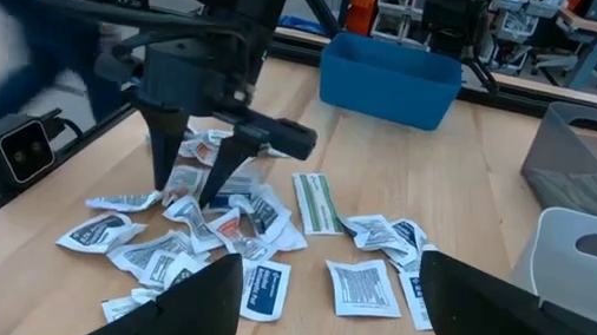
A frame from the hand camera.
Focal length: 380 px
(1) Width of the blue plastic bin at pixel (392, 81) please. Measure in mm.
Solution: 175 mm
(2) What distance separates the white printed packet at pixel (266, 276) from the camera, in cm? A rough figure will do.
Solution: 28 cm
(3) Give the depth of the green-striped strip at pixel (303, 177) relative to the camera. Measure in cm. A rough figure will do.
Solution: 39 cm
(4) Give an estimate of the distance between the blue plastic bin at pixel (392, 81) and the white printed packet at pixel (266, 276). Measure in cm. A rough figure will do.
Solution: 32 cm
